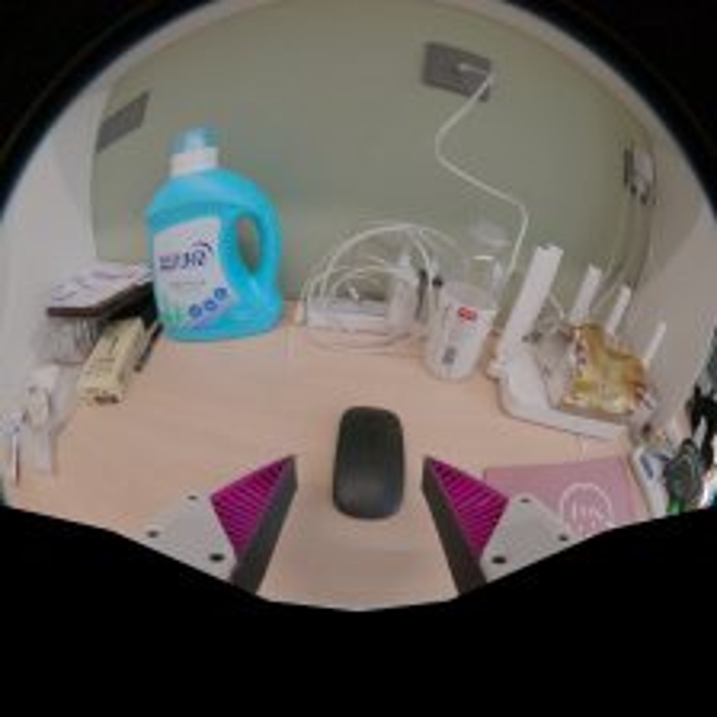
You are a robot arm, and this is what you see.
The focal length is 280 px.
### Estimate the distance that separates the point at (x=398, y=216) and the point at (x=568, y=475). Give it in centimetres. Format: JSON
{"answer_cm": 38.8}

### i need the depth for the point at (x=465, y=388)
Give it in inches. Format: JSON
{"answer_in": 12.7}

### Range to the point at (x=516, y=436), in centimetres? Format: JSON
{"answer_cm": 26.9}

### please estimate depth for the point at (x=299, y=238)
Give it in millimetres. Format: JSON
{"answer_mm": 372}

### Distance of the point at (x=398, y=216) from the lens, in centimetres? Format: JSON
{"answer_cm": 34.2}

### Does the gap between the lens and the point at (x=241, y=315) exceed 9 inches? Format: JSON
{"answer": true}

